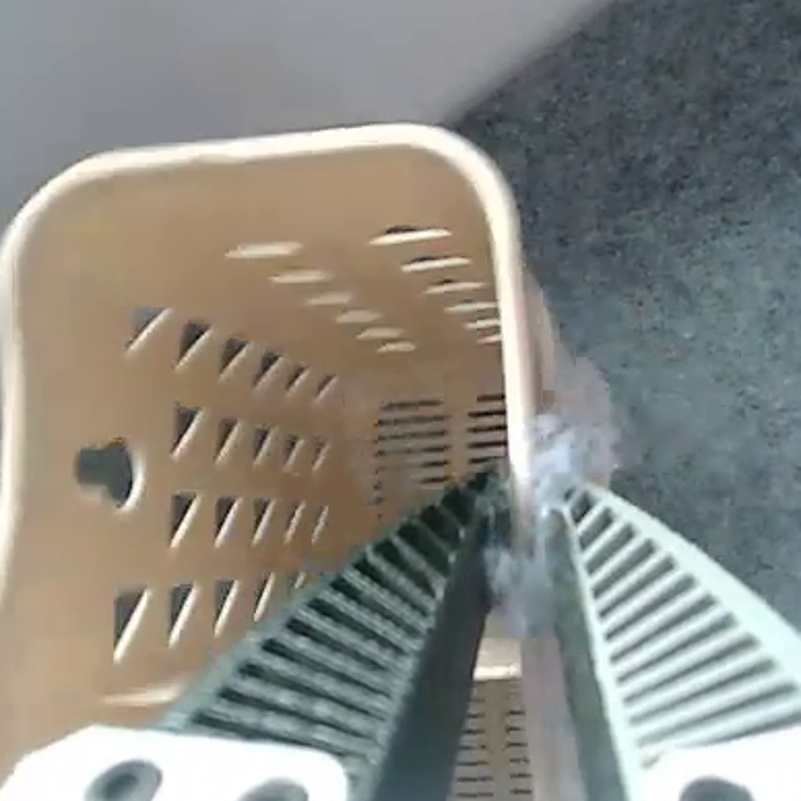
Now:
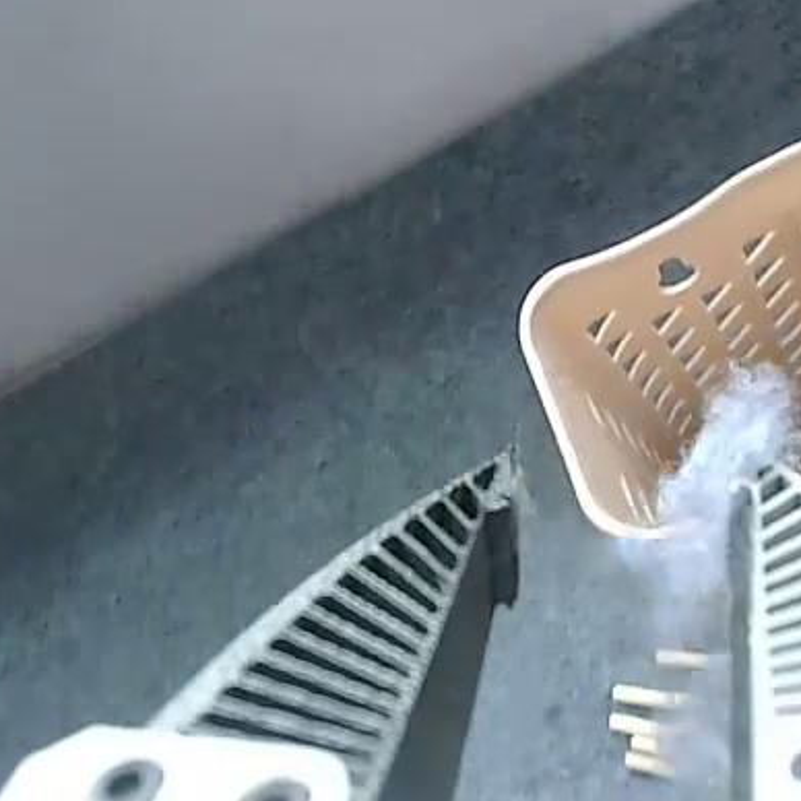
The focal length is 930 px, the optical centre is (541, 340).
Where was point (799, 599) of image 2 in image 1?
on the gripper
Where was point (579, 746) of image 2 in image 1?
out of view
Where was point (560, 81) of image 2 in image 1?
[603, 6]
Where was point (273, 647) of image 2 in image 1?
on the gripper
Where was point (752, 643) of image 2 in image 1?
on the gripper
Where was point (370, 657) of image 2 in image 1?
on the gripper
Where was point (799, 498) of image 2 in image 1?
on the gripper
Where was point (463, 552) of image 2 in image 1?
on the gripper
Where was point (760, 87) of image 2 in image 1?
out of view
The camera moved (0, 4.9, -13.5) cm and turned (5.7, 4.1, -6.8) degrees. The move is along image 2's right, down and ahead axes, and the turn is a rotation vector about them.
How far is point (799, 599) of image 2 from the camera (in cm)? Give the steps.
Match in image 1: it moves with the camera, so can't triangulate
Estimated depth ≈ 9.7 cm
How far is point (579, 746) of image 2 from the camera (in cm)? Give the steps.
Match in image 1: out of view, so can't triangulate
Estimated depth ≈ 34.7 cm
